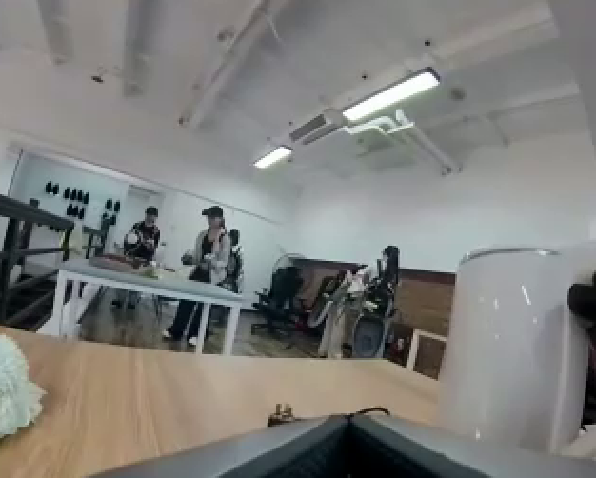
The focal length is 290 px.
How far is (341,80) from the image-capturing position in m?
3.585

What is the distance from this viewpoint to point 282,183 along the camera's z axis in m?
6.833

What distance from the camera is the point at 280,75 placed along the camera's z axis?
386.8 cm

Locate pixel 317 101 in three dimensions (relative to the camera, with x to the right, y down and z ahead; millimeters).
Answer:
(241, -2064, 4181)

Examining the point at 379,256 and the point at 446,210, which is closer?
the point at 446,210

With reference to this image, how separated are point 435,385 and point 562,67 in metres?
3.156

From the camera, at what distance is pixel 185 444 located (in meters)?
0.288

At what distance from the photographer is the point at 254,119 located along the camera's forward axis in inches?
204.48

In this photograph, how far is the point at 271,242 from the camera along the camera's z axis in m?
6.678

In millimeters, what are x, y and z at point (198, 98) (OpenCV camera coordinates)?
(-1686, -2361, 4656)

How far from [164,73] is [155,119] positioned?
126.5 cm

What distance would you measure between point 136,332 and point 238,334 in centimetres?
148.3

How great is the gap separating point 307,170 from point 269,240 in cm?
179.6

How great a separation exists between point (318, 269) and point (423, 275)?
2.397 metres

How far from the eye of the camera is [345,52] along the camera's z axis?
10.173 ft

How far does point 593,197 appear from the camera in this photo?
6.820 feet

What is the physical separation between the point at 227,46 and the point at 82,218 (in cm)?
515.0

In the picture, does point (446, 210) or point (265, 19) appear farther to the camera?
point (446, 210)

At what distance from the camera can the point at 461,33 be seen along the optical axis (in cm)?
224.8

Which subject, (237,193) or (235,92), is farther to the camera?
(237,193)

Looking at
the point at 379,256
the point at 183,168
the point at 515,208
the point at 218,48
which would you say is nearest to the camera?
the point at 515,208

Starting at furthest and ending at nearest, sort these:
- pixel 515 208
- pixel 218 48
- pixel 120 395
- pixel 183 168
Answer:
pixel 183 168 > pixel 218 48 > pixel 515 208 > pixel 120 395

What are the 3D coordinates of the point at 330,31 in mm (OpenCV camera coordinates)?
(281, -2314, 2881)
